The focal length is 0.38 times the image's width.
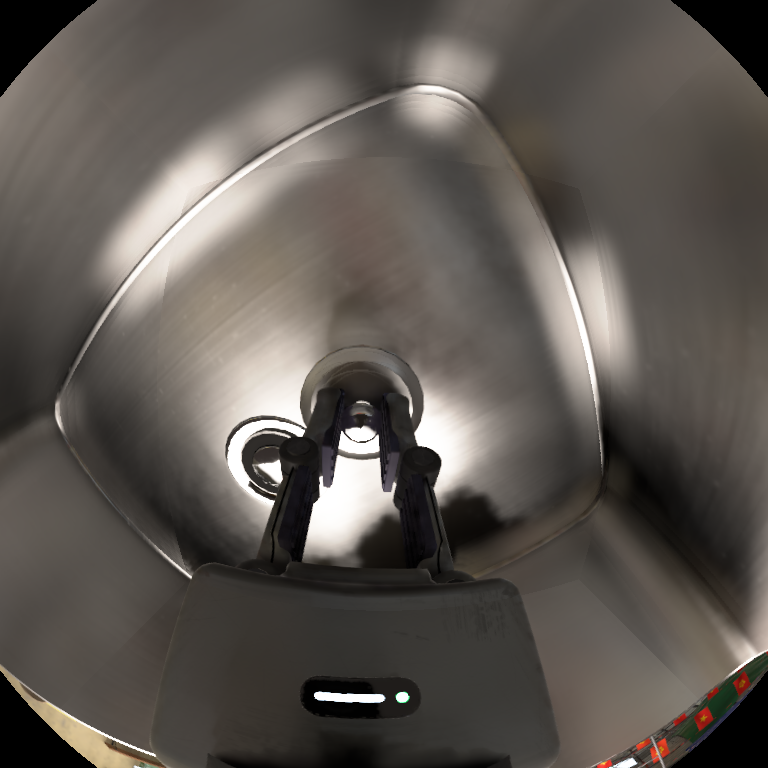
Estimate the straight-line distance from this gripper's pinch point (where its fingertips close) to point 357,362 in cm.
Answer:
3.2

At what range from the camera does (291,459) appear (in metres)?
0.09

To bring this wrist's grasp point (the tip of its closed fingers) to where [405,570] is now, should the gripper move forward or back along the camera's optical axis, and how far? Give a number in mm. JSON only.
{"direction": "back", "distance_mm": 80}

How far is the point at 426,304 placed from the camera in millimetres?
180

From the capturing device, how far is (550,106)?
85 mm

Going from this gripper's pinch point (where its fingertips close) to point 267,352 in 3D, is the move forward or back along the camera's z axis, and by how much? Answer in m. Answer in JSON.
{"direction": "forward", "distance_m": 0.050}

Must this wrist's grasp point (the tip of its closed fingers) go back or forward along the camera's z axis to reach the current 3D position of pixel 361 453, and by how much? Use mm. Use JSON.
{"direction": "forward", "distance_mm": 26}

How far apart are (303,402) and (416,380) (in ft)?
0.20

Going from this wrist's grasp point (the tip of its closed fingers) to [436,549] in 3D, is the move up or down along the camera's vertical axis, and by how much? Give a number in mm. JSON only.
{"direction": "down", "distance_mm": 25}

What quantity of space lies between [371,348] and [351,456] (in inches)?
2.53

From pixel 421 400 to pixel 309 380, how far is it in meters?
0.06

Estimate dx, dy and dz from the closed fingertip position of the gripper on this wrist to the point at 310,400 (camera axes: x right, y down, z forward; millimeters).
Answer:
(-28, -12, 14)

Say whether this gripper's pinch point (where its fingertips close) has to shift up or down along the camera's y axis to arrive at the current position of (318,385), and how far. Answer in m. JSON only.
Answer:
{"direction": "up", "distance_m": 0.020}

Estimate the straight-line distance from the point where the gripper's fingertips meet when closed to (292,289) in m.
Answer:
0.10

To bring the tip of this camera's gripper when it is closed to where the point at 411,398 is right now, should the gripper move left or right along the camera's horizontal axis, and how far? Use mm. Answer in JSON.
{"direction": "right", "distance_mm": 25}

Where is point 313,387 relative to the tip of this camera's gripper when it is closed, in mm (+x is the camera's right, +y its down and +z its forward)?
(-26, -19, 12)

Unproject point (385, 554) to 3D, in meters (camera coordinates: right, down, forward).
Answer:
(0.002, 0.173, 0.258)

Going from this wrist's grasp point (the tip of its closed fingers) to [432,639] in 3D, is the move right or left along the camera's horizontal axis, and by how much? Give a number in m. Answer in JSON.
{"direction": "right", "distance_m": 0.019}

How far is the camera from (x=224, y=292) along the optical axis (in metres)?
0.17

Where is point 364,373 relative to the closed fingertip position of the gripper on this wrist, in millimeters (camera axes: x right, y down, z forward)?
(1, -26, 10)
